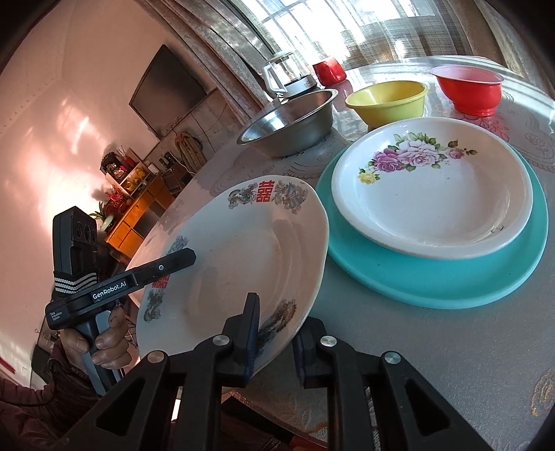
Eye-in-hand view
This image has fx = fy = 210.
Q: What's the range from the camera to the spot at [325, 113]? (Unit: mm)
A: roughly 231 millimetres
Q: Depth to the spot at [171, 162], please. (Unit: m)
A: roughly 2.137 metres
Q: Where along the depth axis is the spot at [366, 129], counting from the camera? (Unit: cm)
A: roughly 23.3 centimetres
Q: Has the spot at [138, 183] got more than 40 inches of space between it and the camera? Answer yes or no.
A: yes
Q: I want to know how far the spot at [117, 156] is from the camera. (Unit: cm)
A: roughly 235.1 centimetres
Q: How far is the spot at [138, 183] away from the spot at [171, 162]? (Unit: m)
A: roughly 0.907 metres
